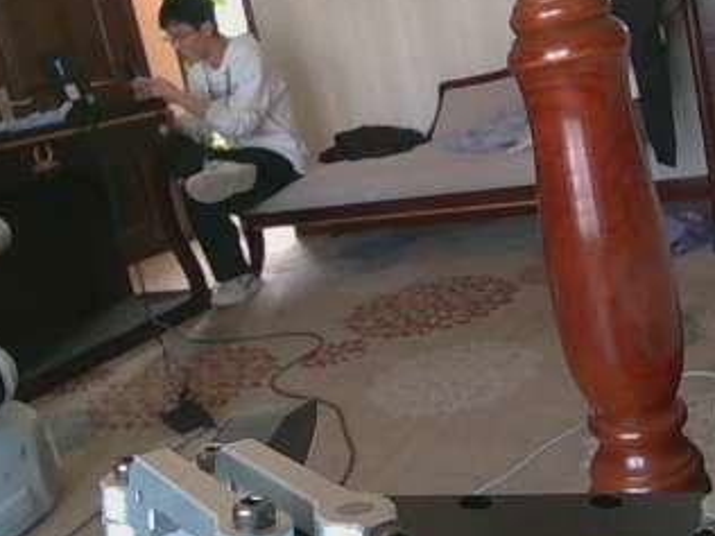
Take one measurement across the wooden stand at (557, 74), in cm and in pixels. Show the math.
Actual size ≈ 7.9 cm
Opposite edges: (518, 82), (625, 62)
Apparent size = √((625 - 518)² + (82 - 62)²) = 109 px
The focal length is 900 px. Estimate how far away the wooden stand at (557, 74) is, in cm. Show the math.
Distance from the camera = focal length × actual size / apparent size = 900 × 7.9 / 109 = 65.2 cm
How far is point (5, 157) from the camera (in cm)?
275.5
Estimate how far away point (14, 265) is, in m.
2.892
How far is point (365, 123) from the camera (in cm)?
428.8
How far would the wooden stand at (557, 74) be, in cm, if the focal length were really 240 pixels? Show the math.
Distance from the camera = focal length × actual size / apparent size = 240 × 7.9 / 109 = 17.4 cm
